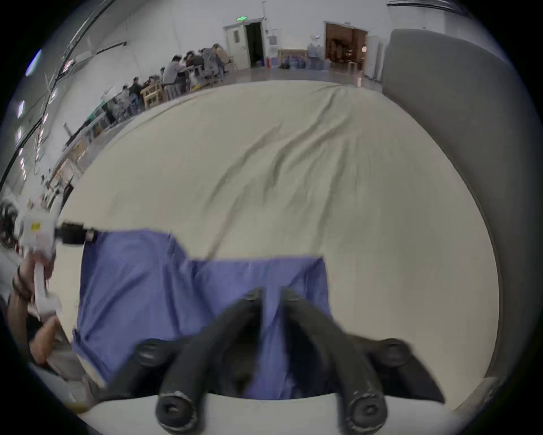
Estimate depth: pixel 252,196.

Around 0.264 m

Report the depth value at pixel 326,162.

Around 0.298 m

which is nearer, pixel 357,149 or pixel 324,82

Pixel 357,149

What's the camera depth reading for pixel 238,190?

Around 0.275 m

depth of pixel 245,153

Around 0.332 m

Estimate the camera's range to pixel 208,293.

Around 0.197 m

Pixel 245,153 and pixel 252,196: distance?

Around 0.129 m

